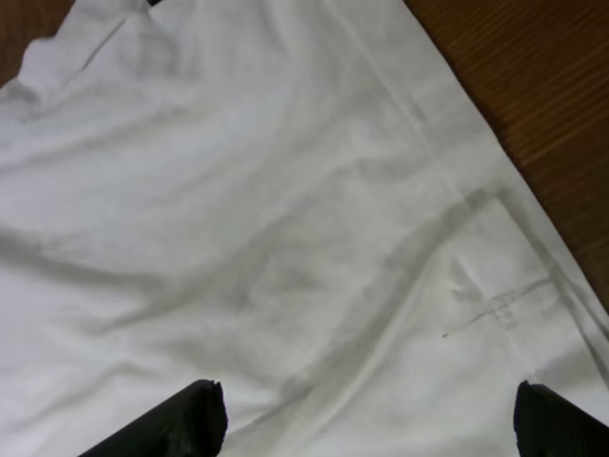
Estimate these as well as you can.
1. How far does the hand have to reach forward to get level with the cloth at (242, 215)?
11.4 cm.
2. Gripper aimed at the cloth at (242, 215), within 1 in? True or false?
False.
